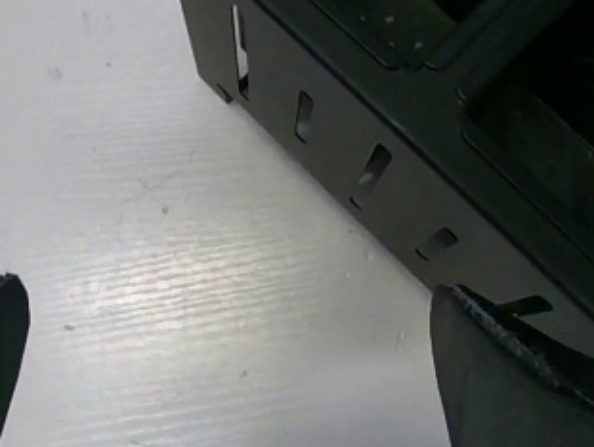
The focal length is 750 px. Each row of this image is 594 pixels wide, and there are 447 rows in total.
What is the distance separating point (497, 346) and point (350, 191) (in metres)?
0.179

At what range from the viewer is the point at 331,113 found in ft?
0.766

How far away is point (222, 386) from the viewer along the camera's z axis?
0.318m

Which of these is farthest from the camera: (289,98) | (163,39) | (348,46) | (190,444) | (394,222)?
(163,39)

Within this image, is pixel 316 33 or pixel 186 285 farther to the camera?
pixel 186 285

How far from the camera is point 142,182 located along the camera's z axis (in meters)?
0.330

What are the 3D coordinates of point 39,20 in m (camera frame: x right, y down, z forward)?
(-0.120, -0.095, 0.340)

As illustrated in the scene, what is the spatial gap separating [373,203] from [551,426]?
187 mm

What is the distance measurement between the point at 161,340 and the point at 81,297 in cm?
4.0

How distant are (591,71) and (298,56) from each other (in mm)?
127

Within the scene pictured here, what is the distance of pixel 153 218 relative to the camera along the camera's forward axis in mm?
328

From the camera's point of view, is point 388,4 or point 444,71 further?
point 388,4

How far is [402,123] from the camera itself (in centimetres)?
20.5

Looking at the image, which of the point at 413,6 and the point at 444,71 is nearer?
the point at 444,71

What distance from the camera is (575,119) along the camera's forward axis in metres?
0.315

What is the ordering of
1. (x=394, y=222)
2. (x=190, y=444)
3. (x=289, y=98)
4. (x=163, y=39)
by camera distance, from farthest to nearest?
1. (x=163, y=39)
2. (x=190, y=444)
3. (x=394, y=222)
4. (x=289, y=98)

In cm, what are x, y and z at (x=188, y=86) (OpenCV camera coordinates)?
(-5.0, -6.2, 33.8)

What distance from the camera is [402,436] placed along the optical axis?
31.8cm

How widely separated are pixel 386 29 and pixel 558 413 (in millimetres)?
255

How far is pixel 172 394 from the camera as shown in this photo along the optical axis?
1.039 feet

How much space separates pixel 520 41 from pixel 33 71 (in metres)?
0.224

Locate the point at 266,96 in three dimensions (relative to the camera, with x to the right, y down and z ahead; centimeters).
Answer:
(-1.2, -4.7, 27.6)

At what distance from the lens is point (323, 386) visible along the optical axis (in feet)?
1.049
